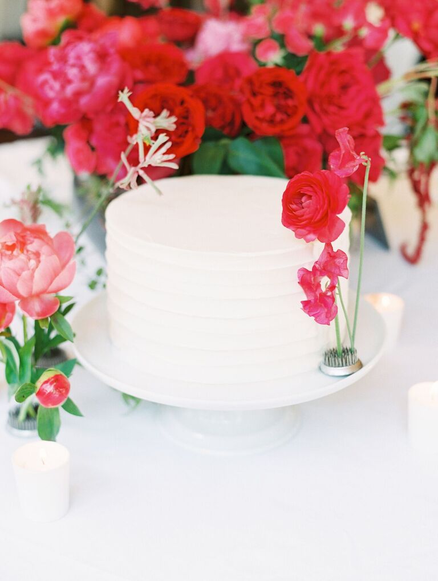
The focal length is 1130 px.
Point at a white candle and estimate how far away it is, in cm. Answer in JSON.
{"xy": [42, 480], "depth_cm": 86.1}
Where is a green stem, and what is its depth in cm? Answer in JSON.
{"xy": [361, 246], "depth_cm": 87.8}
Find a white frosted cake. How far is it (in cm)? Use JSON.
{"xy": [211, 281], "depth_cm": 87.6}
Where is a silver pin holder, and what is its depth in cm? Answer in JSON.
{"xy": [340, 362], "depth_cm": 91.5}
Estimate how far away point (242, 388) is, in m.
0.90
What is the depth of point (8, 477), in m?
0.92
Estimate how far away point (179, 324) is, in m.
0.90
